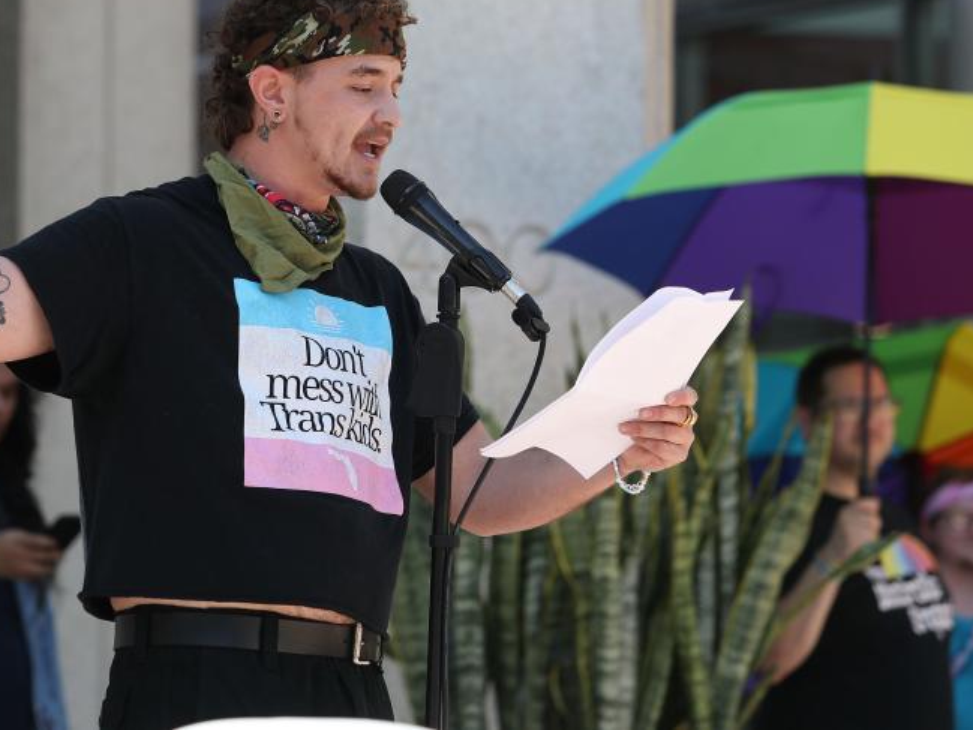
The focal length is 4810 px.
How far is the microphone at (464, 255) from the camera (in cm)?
661.7
